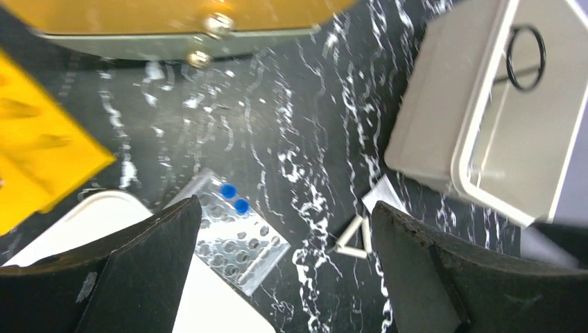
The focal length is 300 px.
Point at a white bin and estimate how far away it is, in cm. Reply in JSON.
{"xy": [482, 149], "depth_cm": 49.5}
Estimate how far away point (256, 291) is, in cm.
38.1
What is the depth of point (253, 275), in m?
0.34
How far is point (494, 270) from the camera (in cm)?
6.4
